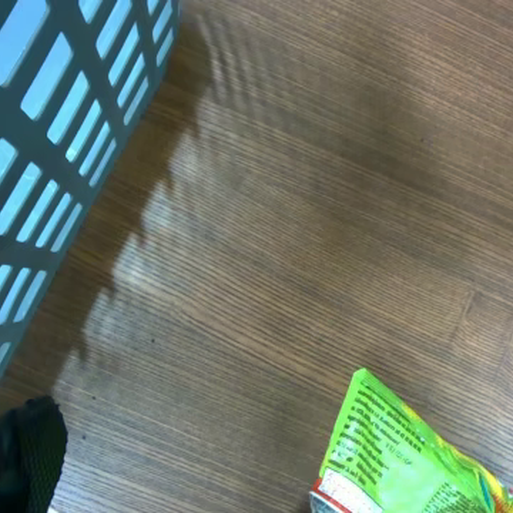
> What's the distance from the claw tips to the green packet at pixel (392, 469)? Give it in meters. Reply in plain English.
The straight-line distance between the gripper tips and the green packet at pixel (392, 469) is 0.182 m.
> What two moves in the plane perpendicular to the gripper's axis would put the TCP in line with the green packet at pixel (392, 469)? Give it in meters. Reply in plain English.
To center the green packet at pixel (392, 469) on the tool axis, the gripper moves 0.052 m to the right and 0.141 m down.
